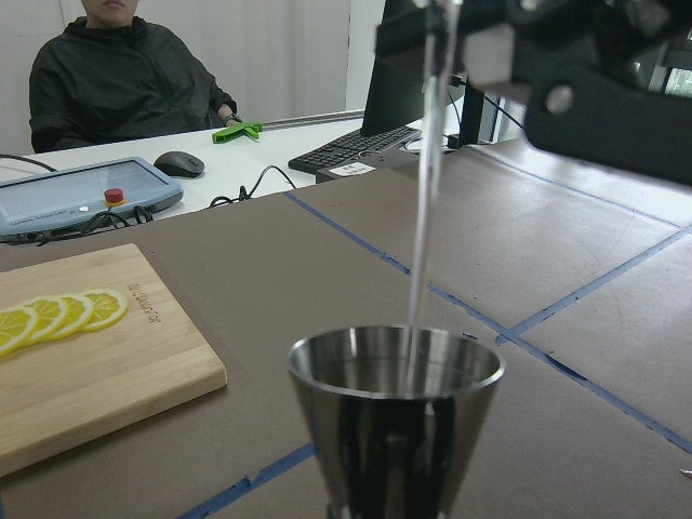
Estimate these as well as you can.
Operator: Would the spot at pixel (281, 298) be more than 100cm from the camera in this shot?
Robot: no
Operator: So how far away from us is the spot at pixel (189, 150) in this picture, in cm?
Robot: ~118.2cm
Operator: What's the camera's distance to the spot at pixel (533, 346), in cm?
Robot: ~45.1cm
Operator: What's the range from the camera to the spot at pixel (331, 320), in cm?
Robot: ~46.7cm
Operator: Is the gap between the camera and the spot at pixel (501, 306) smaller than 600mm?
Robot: yes
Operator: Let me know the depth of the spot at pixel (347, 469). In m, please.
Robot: ~0.123m
